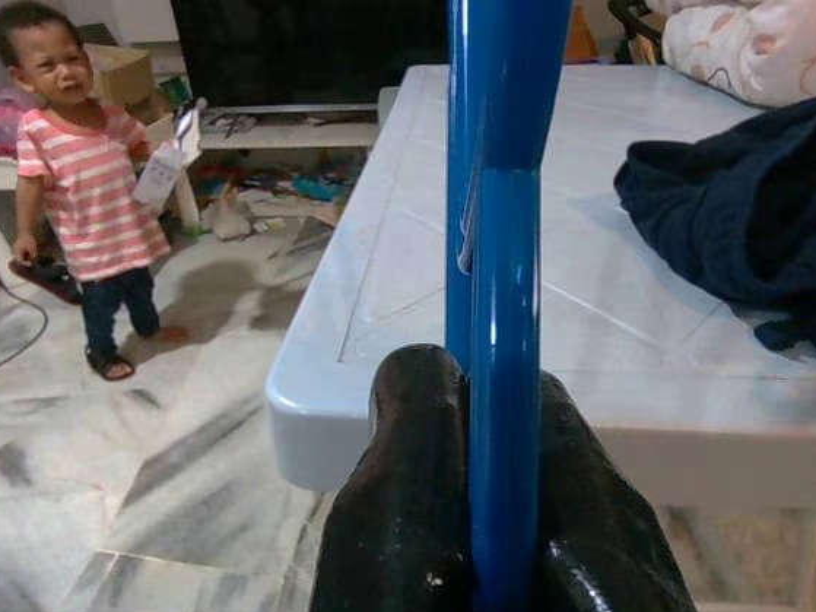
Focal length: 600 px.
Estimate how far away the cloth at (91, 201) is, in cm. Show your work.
Real size ≈ 29.5 cm
Edges: (76, 127), (108, 276)
Apparent size = √((108 − 76)² + (276 − 127)²) = 152 px
Depth = focal length × real size / apparent size = 600 × 29.5 / 152 = 116.4 cm
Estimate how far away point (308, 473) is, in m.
0.230
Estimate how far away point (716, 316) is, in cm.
28.3
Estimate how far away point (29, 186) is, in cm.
114.1
